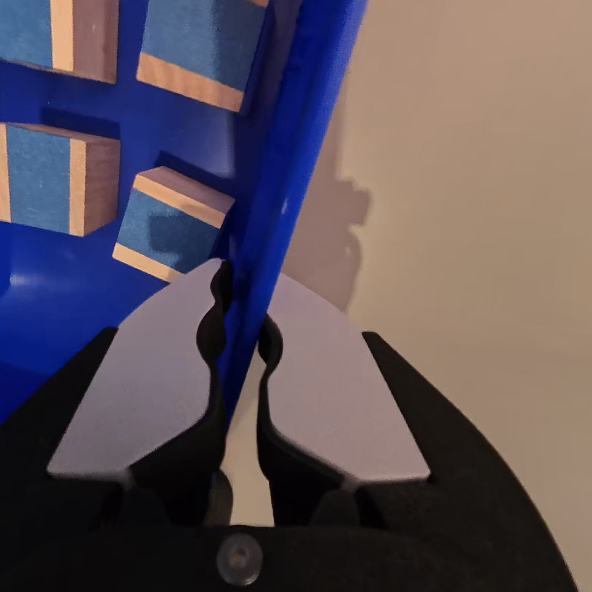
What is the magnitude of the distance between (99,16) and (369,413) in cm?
16.4

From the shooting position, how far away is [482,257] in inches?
8.11

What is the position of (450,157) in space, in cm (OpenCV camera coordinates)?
(6.8, -6.3, 18.5)

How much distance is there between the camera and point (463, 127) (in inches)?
7.10

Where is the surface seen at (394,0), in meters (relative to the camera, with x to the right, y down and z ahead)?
(0.037, -0.119, 0.160)

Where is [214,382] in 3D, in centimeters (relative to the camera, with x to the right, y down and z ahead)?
(-1.8, 1.8, 7.5)

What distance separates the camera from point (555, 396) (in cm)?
24.1

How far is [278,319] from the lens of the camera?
99 millimetres

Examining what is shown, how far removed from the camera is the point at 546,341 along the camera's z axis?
0.227 meters

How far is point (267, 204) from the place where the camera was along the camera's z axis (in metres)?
0.111

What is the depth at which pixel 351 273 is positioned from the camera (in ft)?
0.675

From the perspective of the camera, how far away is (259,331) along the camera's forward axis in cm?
10.5

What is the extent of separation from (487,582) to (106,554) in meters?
0.051

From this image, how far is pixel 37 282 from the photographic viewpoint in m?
0.190
